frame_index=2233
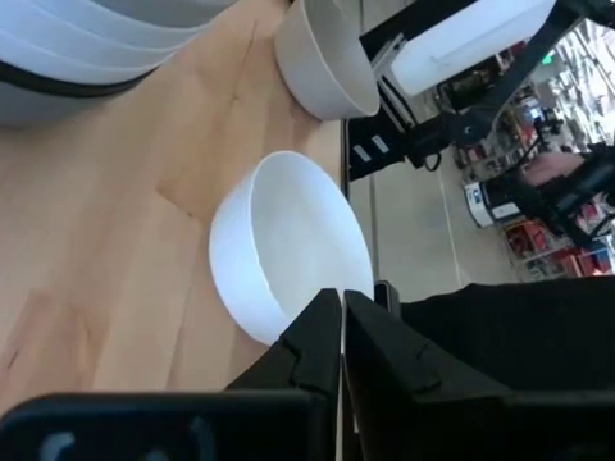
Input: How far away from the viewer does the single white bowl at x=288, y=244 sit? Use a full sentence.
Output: Looking through the camera, the single white bowl at x=288, y=244 is about 0.391 m away.
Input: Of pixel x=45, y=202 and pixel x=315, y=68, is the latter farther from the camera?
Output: Yes.
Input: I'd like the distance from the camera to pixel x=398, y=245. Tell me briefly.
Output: Along the camera's viewing axis, pixel x=398, y=245 is 2.351 m out.
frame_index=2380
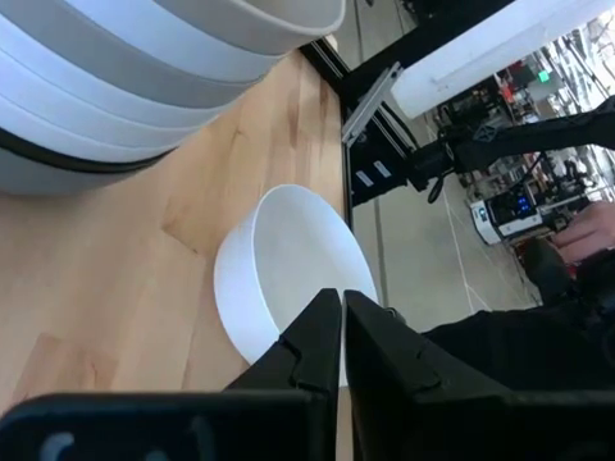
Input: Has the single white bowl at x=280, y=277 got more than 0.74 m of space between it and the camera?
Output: No.
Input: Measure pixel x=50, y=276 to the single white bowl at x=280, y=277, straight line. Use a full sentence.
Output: The segment joining pixel x=50, y=276 and the single white bowl at x=280, y=277 has a length of 0.195 m.
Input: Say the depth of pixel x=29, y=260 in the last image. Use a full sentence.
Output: The depth of pixel x=29, y=260 in the last image is 0.210 m.
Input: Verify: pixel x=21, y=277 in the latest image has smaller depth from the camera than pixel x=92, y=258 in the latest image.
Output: Yes.
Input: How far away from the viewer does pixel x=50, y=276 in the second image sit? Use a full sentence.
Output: The distance between the lens and pixel x=50, y=276 in the second image is 0.215 m.
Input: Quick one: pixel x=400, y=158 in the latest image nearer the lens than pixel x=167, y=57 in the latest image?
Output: No.
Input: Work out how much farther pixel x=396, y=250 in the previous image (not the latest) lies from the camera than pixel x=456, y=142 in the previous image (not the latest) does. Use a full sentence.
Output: Seen from the camera, pixel x=396, y=250 in the previous image (not the latest) lies further off than pixel x=456, y=142 in the previous image (not the latest) by about 1.481 m.
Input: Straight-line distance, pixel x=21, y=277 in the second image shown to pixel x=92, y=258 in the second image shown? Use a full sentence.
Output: The distance separating pixel x=21, y=277 in the second image shown and pixel x=92, y=258 in the second image shown is roughly 0.040 m.
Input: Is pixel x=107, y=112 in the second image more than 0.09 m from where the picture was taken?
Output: Yes.
